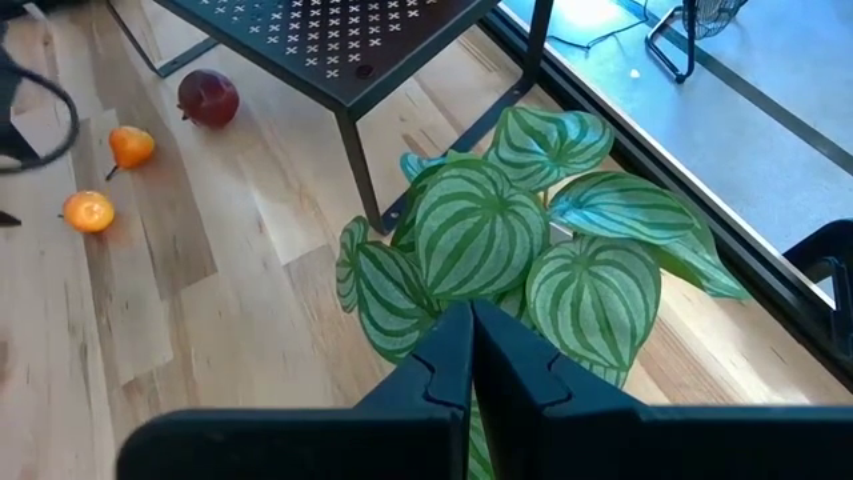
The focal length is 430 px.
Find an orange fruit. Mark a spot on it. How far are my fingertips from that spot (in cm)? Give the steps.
Where the fingertips would meet: pixel (477, 314), depth ≈ 10.9 cm
Orange fruit: pixel (87, 207), depth ≈ 33.0 cm
Ahead = object depth − fingertip depth = 33.0 − 10.9 = 22.1 cm
Right of the fingertips ≈ -27.9 cm
Down from the fingertips ≈ -4.4 cm
Total distance = √(ahead² + right² + down²) = √(22.1² + (-27.9)² + (-4.4)²) = 35.9 cm
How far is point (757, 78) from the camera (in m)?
1.603
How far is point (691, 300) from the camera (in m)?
0.296
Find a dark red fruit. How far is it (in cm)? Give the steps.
Pixel: (208, 99)
Edges: (199, 123), (216, 72)
Size in pixels = √((216 − 199)² + (123 − 72)²) = 54 px
Actual size ≈ 4.7 cm
Distance = focal length × actual size / size in pixels = 430 × 4.7 / 54 = 37.4 cm
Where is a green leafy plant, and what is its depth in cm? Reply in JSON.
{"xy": [472, 251], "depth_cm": 18.1}
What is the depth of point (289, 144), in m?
0.385
